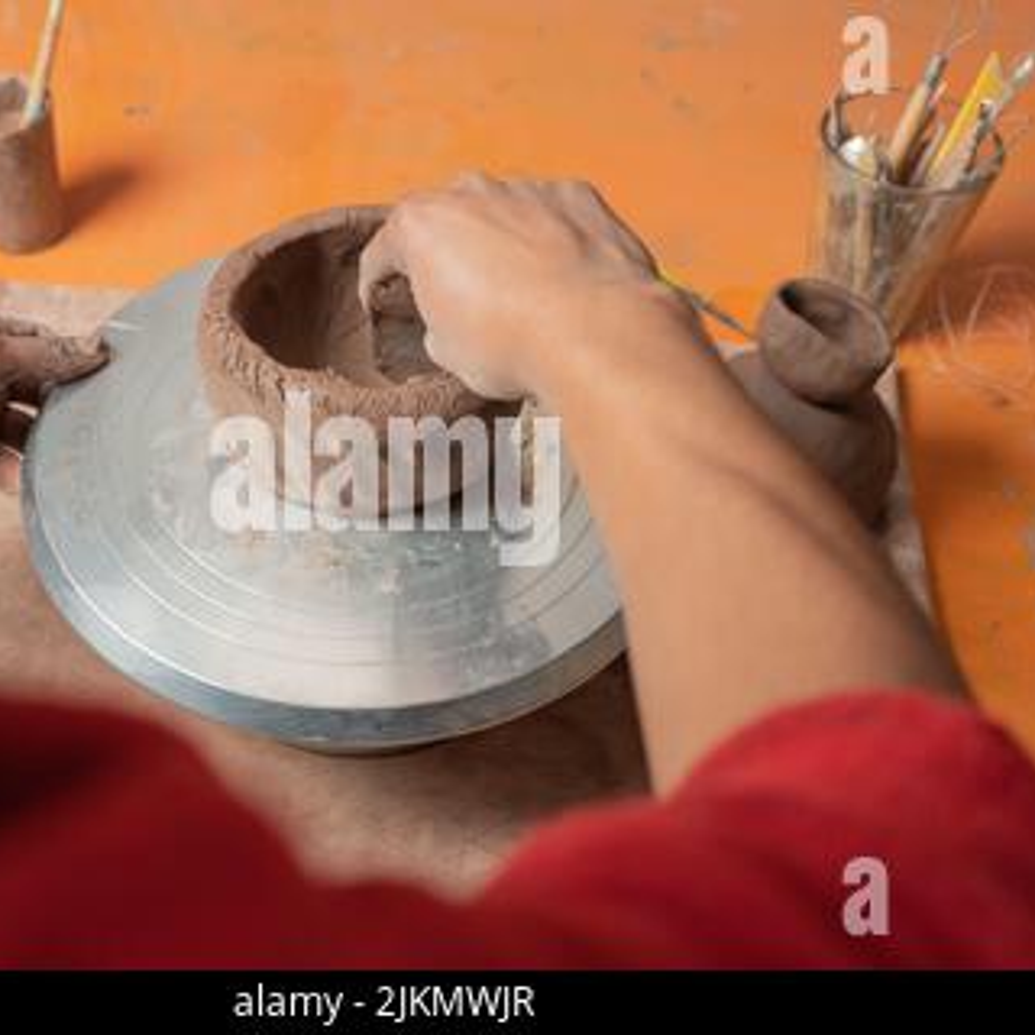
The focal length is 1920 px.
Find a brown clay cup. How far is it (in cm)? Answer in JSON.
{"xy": [8, 163], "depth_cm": 105.5}
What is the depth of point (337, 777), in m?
0.935
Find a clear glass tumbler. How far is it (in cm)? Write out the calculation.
Location: (887, 215)
Edge pixels: (871, 95), (900, 334)
Span in the image = sqrt((900 - 871)^2 + (334 - 95)^2) = 241 px
Actual span ≈ 12.8 cm
Distance from the camera = focal length * actual span / span in the image = 1920 * 12.8 / 241 = 102.0 cm
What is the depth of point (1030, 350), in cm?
107.0
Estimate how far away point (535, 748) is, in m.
0.939
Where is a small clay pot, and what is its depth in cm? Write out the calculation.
Location: (321, 341)
Edge pixels: (224, 260), (460, 473)
Span in the image = sqrt((460 - 224)^2 + (473 - 260)^2) = 318 px
Actual span ≈ 14.8 cm
Distance from the camera = focal length * actual span / span in the image = 1920 * 14.8 / 318 = 89.4 cm
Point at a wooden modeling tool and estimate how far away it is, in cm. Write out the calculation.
Location: (971, 111)
Edge pixels: (936, 176), (1001, 56)
Span in the image = sqrt((1001 - 936)^2 + (176 - 56)^2) = 136 px
Actual span ≈ 6.9 cm
Distance from the camera = focal length * actual span / span in the image = 1920 * 6.9 / 136 = 97.4 cm
